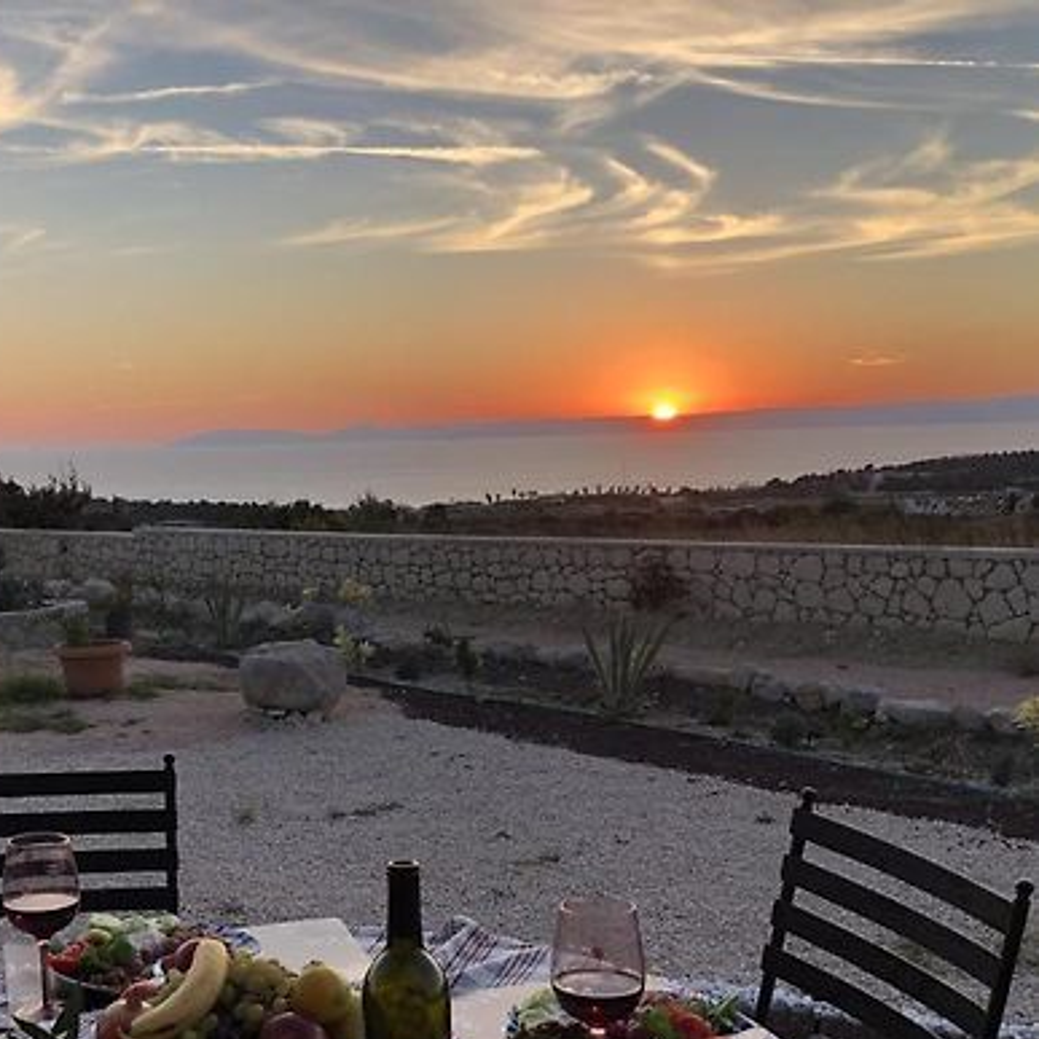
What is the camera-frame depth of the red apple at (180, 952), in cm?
204.9
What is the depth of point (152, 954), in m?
2.287
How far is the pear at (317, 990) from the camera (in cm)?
188.6
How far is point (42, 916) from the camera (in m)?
2.197
